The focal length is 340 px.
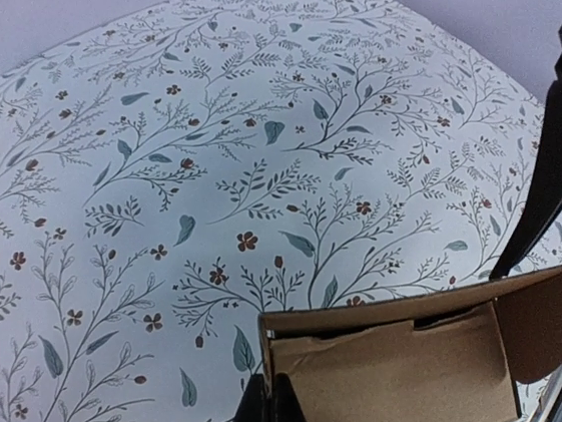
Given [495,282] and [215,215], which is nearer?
[495,282]

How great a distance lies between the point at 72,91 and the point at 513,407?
47.3cm

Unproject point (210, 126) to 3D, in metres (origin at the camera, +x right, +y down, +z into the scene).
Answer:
(-0.068, -0.082, 0.321)

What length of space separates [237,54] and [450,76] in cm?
30.2

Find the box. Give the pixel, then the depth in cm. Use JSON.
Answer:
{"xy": [403, 378], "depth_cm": 11.9}

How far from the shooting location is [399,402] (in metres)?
0.114

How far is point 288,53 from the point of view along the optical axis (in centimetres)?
40.4

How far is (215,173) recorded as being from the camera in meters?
0.291

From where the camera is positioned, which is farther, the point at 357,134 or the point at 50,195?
the point at 357,134

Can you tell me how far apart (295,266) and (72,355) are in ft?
0.587

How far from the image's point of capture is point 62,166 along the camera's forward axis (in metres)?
0.279

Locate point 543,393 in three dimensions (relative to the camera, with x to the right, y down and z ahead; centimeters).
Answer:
(24.3, 16.6, 21.9)

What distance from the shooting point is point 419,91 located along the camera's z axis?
0.395 meters

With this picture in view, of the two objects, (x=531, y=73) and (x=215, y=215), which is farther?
(x=531, y=73)

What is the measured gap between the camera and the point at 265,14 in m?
0.460

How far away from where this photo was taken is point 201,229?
262 mm

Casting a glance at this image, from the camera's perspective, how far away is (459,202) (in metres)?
0.305

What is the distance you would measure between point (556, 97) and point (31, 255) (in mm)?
336
